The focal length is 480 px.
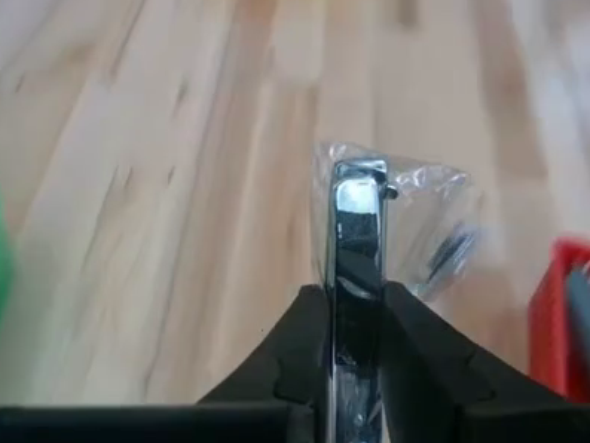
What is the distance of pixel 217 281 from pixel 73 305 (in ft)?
0.27

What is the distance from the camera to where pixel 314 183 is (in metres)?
0.33

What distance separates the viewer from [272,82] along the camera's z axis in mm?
380

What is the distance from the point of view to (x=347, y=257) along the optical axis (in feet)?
0.31

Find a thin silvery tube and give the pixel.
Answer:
(354, 219)

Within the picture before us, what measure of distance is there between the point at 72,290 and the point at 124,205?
0.203 ft

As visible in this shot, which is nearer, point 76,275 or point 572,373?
point 572,373

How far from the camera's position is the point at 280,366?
0.221 ft

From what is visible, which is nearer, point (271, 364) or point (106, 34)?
point (271, 364)

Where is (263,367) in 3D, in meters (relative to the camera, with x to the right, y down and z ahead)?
(-0.004, 0.020, 0.067)

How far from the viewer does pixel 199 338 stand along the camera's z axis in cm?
27.2

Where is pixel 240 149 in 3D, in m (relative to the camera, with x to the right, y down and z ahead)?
(-0.039, -0.051, 0.343)

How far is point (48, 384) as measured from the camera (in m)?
0.25

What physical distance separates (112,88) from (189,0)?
0.12 meters

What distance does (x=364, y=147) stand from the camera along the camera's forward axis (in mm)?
352

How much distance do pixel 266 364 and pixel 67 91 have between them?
35.4 centimetres

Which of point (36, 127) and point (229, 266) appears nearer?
point (229, 266)

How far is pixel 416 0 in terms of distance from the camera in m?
0.45
